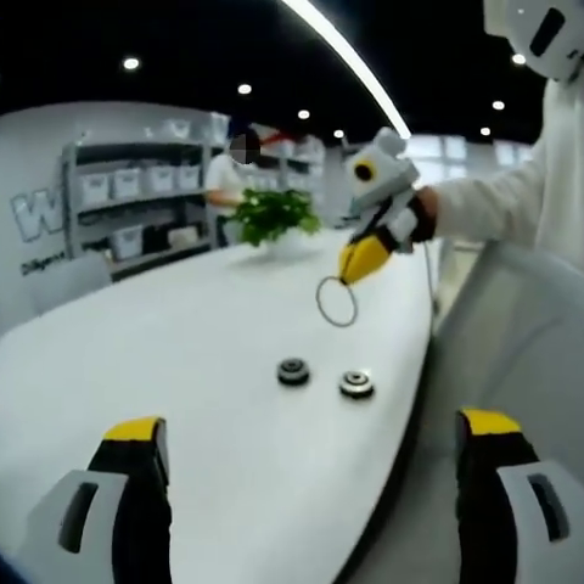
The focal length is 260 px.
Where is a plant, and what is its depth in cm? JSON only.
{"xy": [267, 213], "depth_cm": 92.6}
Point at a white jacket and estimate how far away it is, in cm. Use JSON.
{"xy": [503, 203], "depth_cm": 26.3}
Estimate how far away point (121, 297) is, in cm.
73.2
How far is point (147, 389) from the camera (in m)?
0.30
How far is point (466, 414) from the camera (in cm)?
9.2
